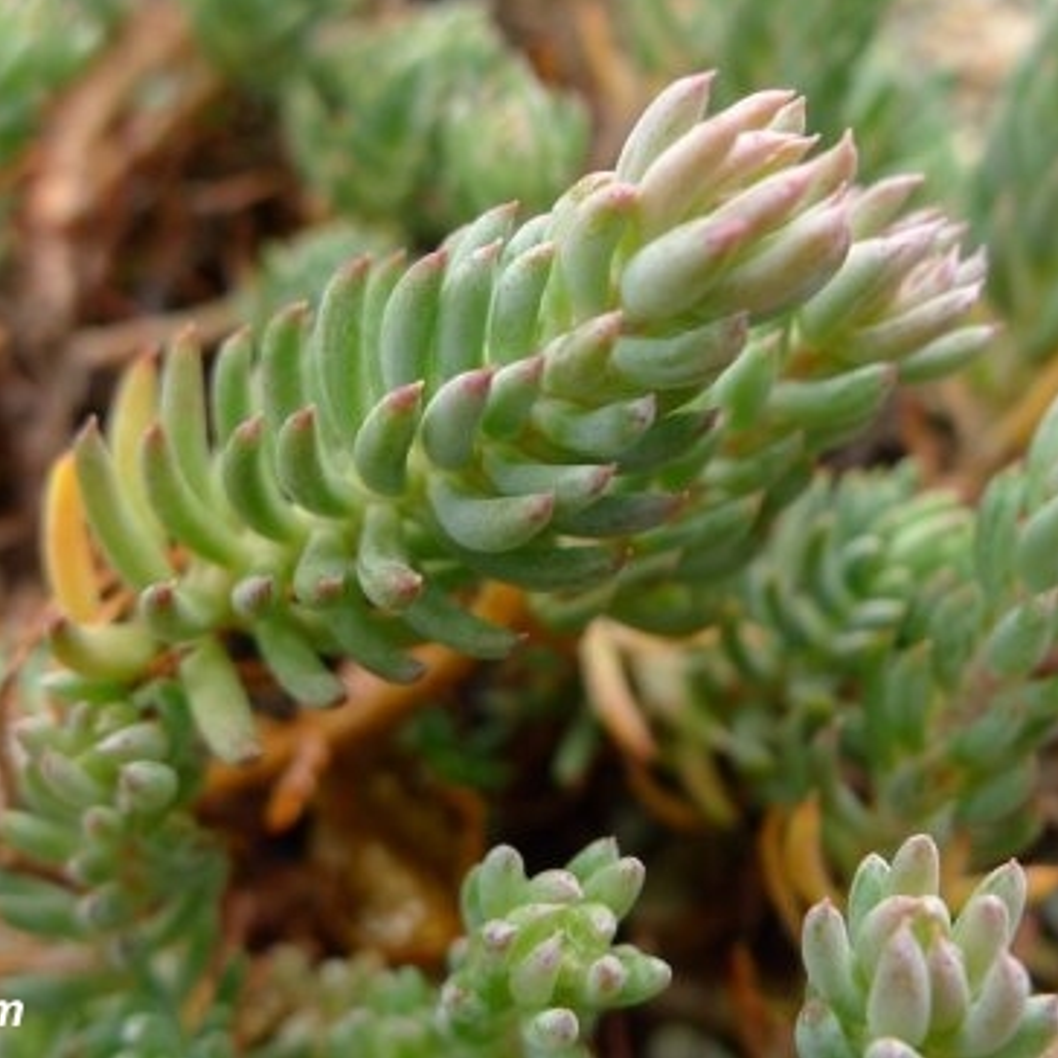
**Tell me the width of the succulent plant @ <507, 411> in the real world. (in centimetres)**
2.4 centimetres.

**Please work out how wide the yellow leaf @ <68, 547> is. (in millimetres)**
3 millimetres.

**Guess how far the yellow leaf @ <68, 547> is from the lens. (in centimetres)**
20.5 centimetres.

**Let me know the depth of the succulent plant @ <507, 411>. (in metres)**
0.182 metres.

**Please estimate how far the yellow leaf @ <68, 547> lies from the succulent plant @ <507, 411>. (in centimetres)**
3.8 centimetres.

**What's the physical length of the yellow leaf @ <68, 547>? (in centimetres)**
1.1 centimetres.

